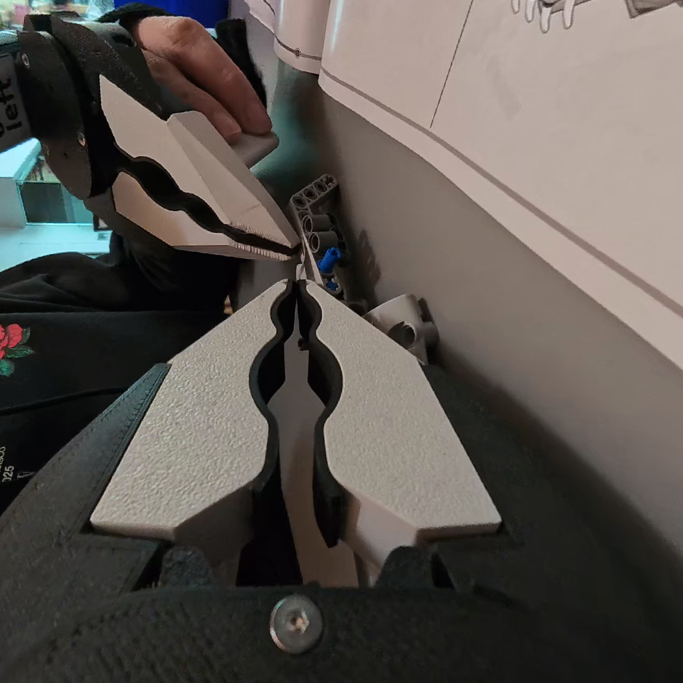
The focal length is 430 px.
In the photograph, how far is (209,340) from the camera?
99 millimetres

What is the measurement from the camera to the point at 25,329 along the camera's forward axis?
373 mm

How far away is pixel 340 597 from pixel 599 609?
1.31 inches

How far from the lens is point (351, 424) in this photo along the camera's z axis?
82 mm

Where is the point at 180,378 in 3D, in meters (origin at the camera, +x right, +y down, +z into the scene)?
(-0.035, 0.007, 0.088)

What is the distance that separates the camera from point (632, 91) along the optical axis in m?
0.07

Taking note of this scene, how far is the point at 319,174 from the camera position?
0.20 metres

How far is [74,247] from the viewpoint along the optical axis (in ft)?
14.69

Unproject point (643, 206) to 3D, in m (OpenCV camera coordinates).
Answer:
(0.047, -0.022, 0.073)

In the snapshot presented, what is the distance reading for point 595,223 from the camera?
0.08 meters

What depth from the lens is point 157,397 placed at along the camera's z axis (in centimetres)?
8.3

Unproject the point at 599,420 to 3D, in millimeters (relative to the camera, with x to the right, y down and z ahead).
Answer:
(45, 14, 84)

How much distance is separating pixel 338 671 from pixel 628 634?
3.6 centimetres

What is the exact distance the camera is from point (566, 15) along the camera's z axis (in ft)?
0.27

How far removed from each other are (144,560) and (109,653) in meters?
0.01
